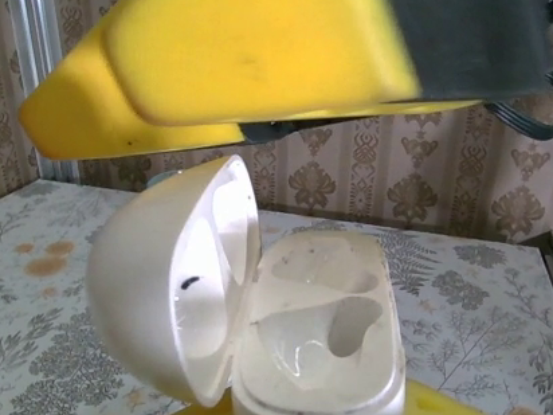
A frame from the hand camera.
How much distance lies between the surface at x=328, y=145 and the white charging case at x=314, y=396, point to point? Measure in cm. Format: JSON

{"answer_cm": 66.9}

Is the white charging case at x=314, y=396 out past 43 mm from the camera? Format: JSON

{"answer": true}

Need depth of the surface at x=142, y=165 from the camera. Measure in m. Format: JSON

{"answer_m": 0.811}

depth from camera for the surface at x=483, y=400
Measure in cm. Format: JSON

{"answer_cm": 38.9}

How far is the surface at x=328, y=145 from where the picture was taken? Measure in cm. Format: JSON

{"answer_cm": 71.2}

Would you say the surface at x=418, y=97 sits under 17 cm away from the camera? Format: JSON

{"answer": true}

